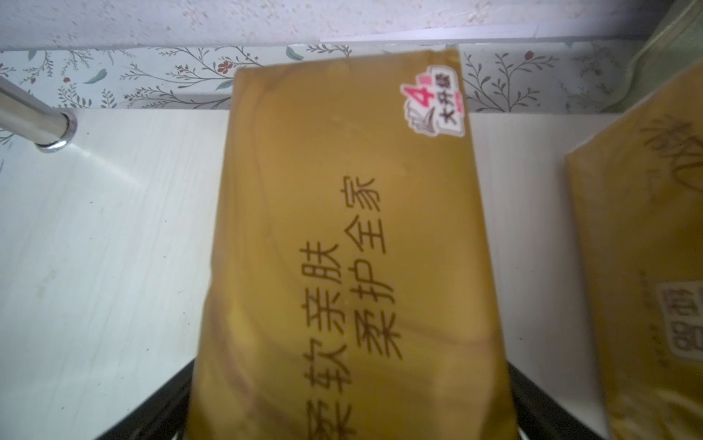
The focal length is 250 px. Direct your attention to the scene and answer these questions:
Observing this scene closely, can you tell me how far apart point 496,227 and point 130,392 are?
0.214 meters

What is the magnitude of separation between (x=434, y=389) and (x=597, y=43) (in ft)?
1.158

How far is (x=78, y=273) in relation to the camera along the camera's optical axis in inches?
5.96

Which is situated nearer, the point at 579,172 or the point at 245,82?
the point at 245,82

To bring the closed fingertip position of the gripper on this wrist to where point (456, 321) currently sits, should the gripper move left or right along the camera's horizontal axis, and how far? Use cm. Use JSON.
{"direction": "right", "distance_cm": 2.5}

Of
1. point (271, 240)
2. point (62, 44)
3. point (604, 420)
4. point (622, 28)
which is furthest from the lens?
point (62, 44)

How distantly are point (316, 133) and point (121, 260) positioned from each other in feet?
0.521

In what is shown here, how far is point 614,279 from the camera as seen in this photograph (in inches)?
4.26

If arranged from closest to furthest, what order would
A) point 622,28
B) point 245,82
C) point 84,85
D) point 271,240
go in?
point 271,240, point 245,82, point 622,28, point 84,85

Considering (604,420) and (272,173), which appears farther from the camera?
(604,420)

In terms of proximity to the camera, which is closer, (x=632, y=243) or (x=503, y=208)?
(x=632, y=243)

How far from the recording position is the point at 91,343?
139 millimetres

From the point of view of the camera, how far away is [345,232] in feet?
0.211

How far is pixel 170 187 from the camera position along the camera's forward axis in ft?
0.534

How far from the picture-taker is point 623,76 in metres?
0.227

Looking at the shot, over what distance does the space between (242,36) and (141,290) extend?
288 millimetres

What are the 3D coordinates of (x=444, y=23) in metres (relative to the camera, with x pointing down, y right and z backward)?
(-0.201, 0.108, -0.274)

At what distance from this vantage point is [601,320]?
4.47 inches

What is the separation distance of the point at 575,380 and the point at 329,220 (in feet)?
0.464

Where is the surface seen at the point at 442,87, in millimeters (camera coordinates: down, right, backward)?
(-38, 30, -78)

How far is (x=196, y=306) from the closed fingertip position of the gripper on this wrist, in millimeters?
98

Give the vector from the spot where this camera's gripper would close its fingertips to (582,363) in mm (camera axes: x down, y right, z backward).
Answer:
(15, 111, -22)

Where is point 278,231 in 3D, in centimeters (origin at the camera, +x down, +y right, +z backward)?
(0.4, -1.9, -6.6)

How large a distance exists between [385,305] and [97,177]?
217 mm

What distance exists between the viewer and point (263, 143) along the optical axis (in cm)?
7.6

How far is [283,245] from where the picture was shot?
0.212 ft

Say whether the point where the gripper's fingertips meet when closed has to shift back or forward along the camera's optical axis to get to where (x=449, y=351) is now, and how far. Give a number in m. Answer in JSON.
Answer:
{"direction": "back", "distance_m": 0.039}
